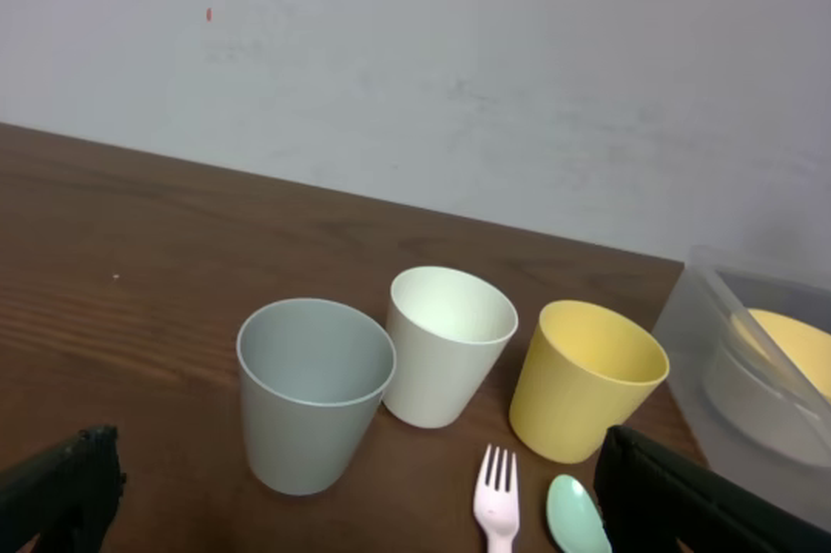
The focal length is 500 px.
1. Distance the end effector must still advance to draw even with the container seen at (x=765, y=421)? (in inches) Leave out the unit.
6.3
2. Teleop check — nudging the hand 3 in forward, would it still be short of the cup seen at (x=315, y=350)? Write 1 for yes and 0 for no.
1
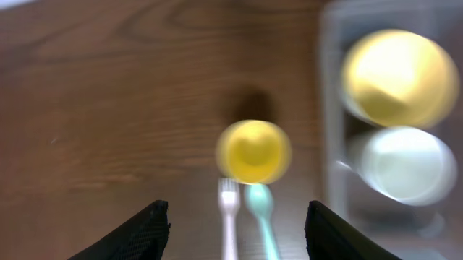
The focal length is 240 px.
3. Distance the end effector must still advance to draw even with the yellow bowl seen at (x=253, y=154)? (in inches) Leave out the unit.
6.9
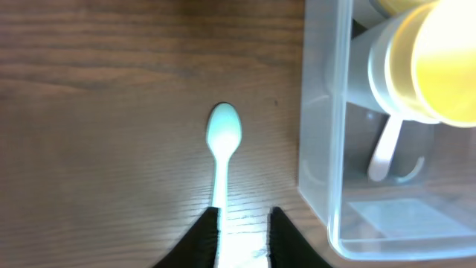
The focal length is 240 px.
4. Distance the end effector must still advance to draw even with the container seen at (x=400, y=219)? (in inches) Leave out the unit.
4.1
